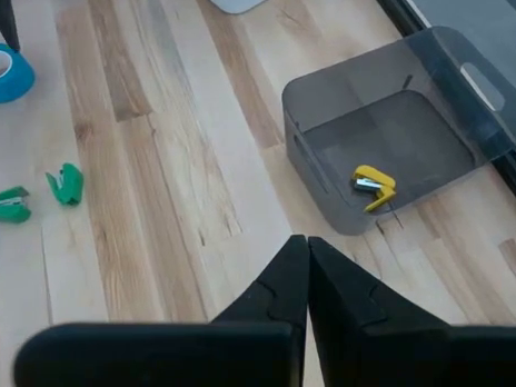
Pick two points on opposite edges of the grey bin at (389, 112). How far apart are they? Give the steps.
True size ≈ 15.3 cm
Edge pixels: (367, 53), (441, 186)
Size in the image = √((441 - 367)² + (186 - 53)²) = 152 px
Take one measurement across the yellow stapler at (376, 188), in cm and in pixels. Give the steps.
True size ≈ 4.1 cm
Edge pixels: (365, 164), (383, 203)
Size in the image = √((383 - 365)² + (203 - 164)²) = 43 px
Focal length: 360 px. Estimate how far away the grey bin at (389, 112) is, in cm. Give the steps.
Depth = focal length · true size / size in the image = 360 · 15.3 / 152 = 36.2 cm
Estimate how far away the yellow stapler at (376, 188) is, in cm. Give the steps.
Depth = focal length · true size / size in the image = 360 · 4.1 / 43 = 34.3 cm
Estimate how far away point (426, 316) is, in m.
0.062
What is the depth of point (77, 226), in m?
0.337
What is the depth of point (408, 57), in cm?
36.7
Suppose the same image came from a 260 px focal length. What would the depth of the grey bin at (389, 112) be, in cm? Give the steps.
Depth = focal length · true size / size in the image = 260 · 15.3 / 152 = 26.2 cm
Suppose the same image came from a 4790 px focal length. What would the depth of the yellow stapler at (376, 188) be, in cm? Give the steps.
Depth = focal length · true size / size in the image = 4790 · 4.1 / 43 = 456.7 cm
